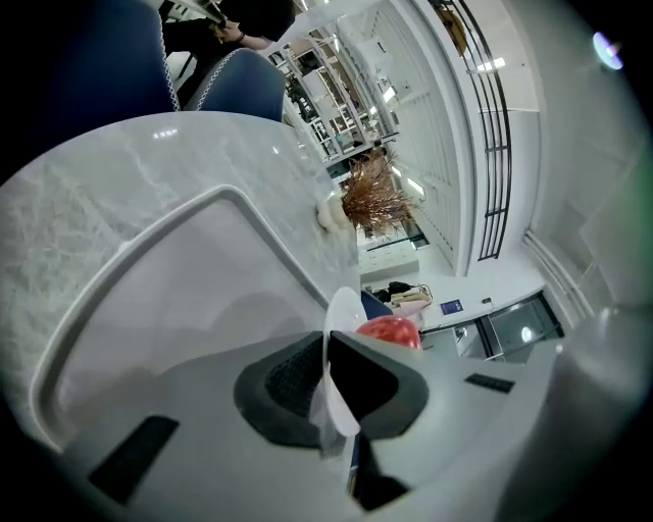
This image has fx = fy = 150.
Relative to the camera, pixel (201, 154) sits at a depth of 14.3 cm.
Relative to the camera, pixel (306, 316) sits at a depth of 23.4 cm.
Relative to the camera, pixel (286, 270) sits at a depth of 22.1 cm.
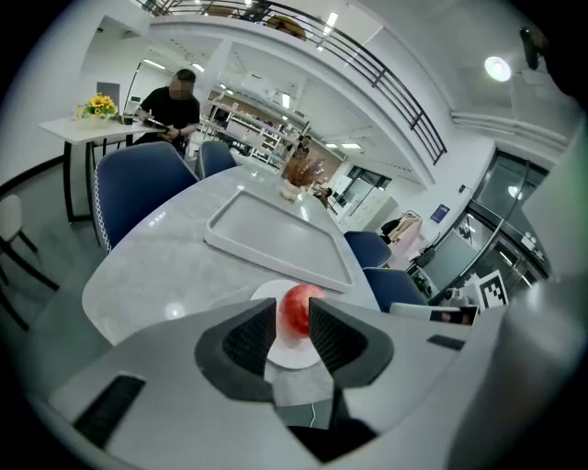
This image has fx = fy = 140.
Relative to the camera, pixel (223, 158) sits at a depth of 67.4 cm.
Relative to the camera, pixel (300, 107) sits at a depth of 358.6 cm.
Relative to the camera, pixel (321, 244) sits at a depth of 46.8 cm.
